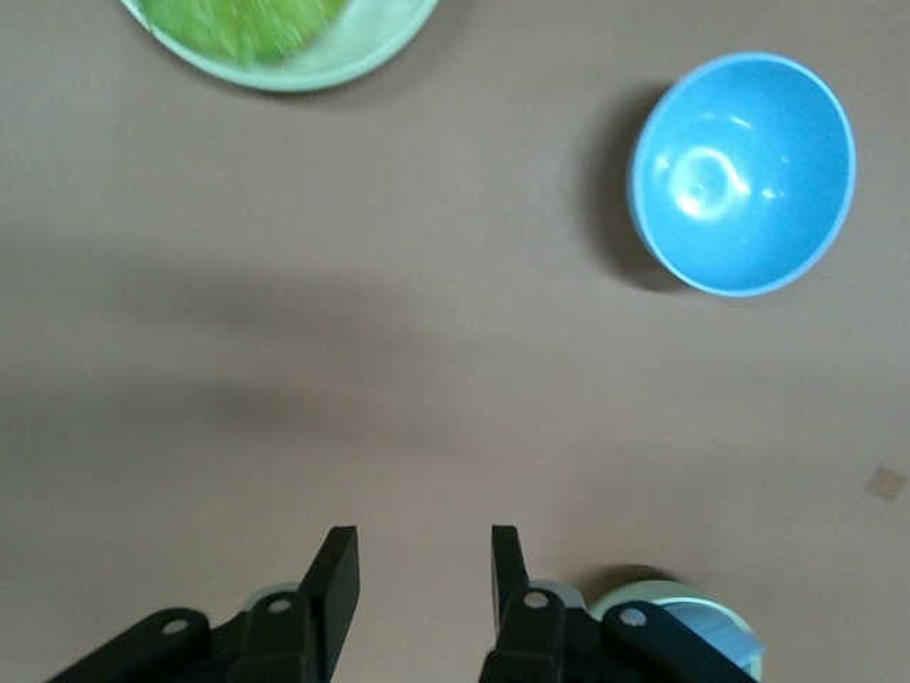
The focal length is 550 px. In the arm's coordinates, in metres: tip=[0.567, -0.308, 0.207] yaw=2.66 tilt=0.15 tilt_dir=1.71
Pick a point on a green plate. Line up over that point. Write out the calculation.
Green plate: at (371, 32)
Going straight down, the gripper lands at: (415, 373)
Offset right in the picture ~ -0.018 m
Offset up in the picture ~ 0.206 m
Picture right, in the arm's axes = (cos(yaw), sin(yaw)) = (cos(2.66), sin(2.66)) = (-0.886, 0.463)
Picture up, in the arm's axes = (-sin(yaw), cos(yaw)) = (-0.463, -0.886)
Move = offset right * picture right + offset up * picture up = -0.018 * (-0.886, 0.463) + 0.206 * (-0.463, -0.886) = (-0.079, -0.191) m
Target = tip + move = (0.567, -0.308) + (-0.079, -0.191) = (0.488, -0.499) m
Length of the move = sqrt((-0.079)**2 + (-0.191)**2) = 0.207 m
Lined up to begin with (within 0.02 m)? 0.207 >= 0.02, so no
